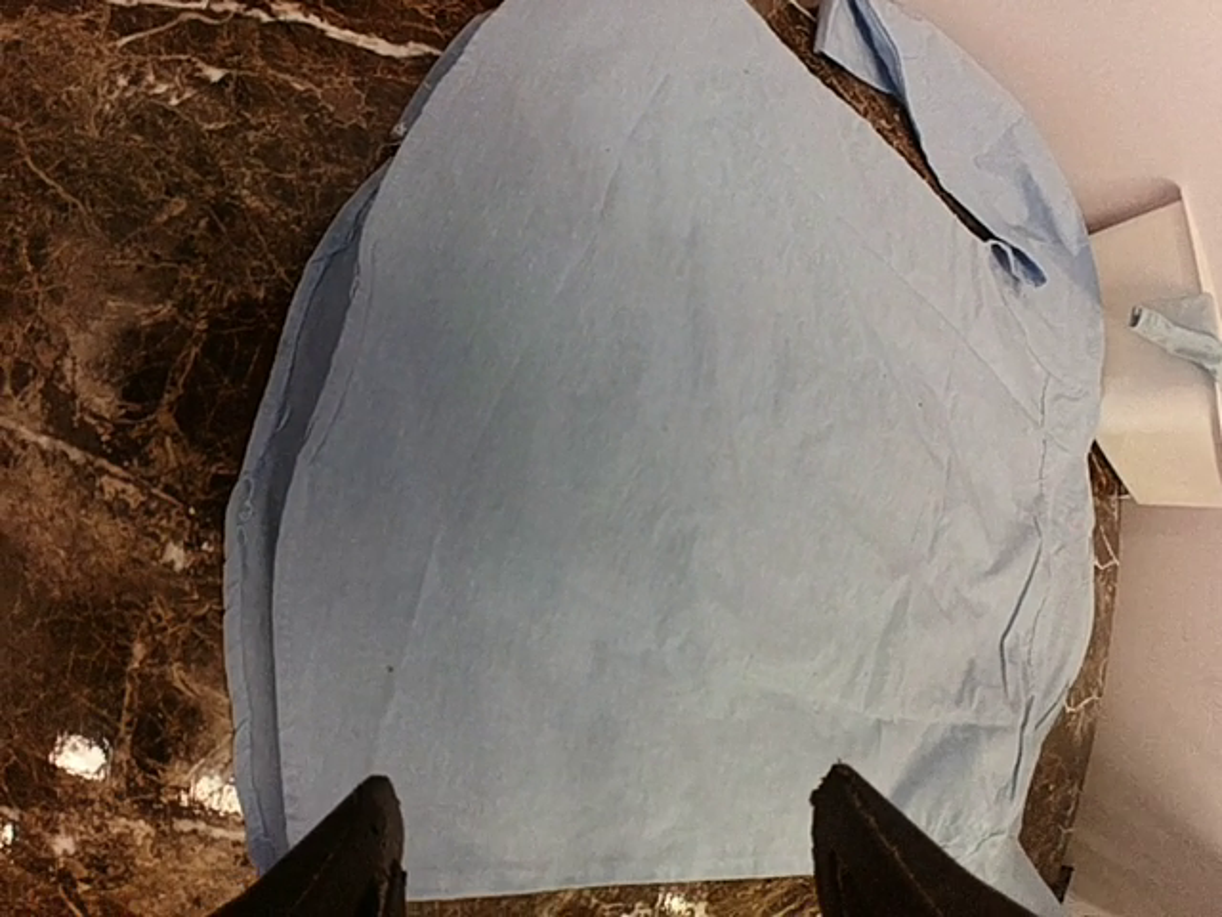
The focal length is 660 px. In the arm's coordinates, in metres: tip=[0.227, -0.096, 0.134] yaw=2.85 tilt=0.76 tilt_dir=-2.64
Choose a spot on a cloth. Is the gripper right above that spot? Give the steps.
Cloth: pixel (663, 491)
Spot straight below the gripper: (391, 664)
Error right in the image: about 0.100 m
Error up in the image: about 0.056 m
Image right, in the arm's axes = (cos(yaw), sin(yaw)) = (cos(2.85), sin(2.85)) = (-0.958, 0.287)
Image up, in the arm's axes = (-sin(yaw), cos(yaw)) = (-0.287, -0.958)
Move = error right * image right + error up * image up = 0.100 * (-0.958, 0.287) + 0.056 * (-0.287, -0.958) = (-0.112, -0.025) m
New position = tip + move = (0.227, -0.096) + (-0.112, -0.025) = (0.115, -0.121) m
Distance to move = sqrt((-0.112)^2 + (-0.025)^2) = 0.115 m
Lined up (within 0.02 m)? 0.115 >= 0.02, so no
